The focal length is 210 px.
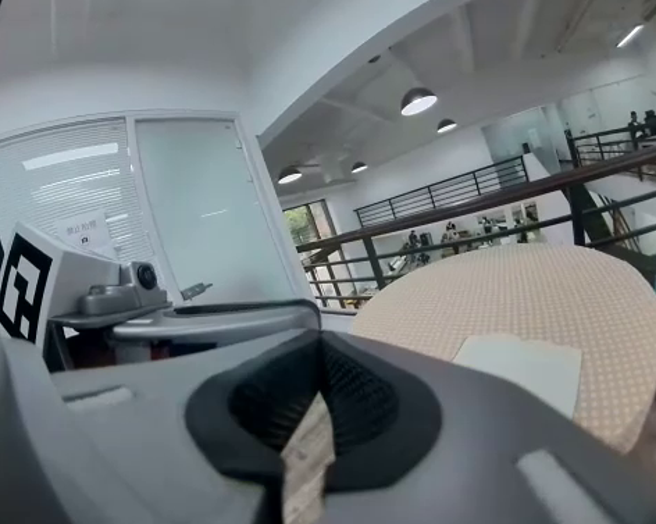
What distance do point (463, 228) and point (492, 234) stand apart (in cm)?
785.4

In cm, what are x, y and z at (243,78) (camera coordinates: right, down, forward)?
(-92.2, -196.6, 165.2)

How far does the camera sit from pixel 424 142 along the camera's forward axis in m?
5.871

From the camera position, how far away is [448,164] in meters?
5.962

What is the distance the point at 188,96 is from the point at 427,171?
7.194 meters

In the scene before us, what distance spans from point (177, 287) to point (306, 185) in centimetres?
491.0

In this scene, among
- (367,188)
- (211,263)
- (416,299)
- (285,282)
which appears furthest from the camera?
(367,188)

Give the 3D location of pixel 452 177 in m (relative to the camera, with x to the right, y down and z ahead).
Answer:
(4.189, -2.705, 6.034)

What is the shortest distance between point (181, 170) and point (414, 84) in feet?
18.752

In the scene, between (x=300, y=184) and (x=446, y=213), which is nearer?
(x=446, y=213)

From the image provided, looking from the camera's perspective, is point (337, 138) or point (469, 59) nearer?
point (469, 59)

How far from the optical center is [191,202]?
1367mm

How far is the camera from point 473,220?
281.89 inches

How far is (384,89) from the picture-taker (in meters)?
3.954

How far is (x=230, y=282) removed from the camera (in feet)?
5.179

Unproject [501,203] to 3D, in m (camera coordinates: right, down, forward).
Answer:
(0.970, -0.292, 0.950)

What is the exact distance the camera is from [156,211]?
1.174m

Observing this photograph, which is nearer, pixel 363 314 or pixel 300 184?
pixel 363 314

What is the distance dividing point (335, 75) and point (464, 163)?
6.486 m

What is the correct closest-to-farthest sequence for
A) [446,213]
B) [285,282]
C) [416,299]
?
[416,299]
[446,213]
[285,282]

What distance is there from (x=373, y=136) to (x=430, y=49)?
136.47 inches

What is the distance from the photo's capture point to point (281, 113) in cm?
154.1

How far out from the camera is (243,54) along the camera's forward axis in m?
1.559
